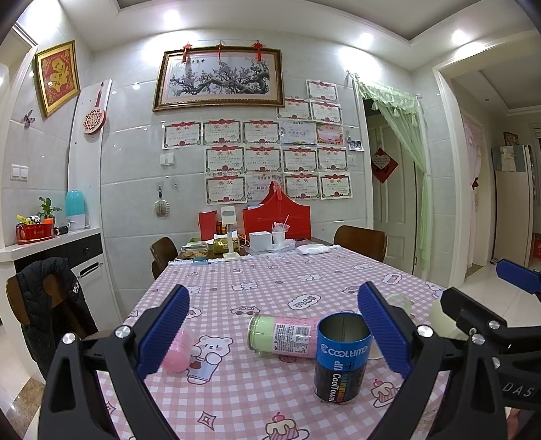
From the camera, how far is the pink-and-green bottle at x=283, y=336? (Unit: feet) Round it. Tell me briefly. Roughly 1 ft.
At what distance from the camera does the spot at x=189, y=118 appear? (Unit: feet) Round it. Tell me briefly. Roughly 4 ft.
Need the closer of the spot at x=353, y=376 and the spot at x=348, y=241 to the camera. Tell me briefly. Should be the spot at x=353, y=376.
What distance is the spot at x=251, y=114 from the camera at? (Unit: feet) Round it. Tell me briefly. Looks like 5 ft.
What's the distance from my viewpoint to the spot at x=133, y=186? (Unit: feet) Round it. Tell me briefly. Maybe 4 ft.
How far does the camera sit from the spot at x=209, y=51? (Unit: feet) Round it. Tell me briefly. 4 ft or so.
